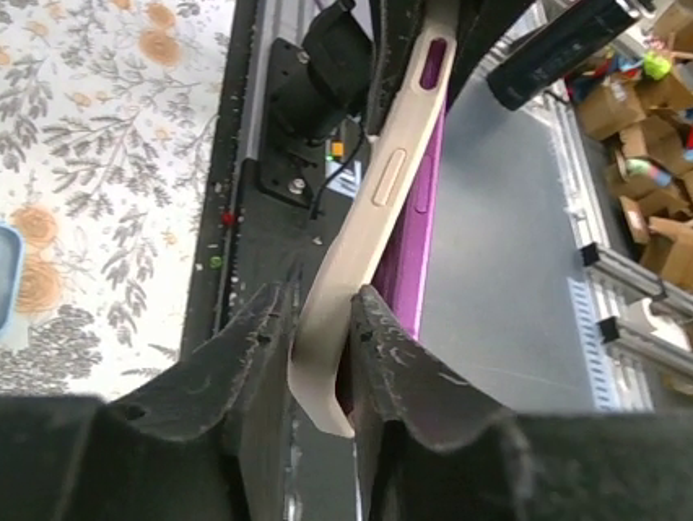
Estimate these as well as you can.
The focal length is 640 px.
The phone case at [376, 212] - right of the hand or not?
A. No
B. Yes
B
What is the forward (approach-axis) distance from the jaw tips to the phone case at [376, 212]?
2.1 cm
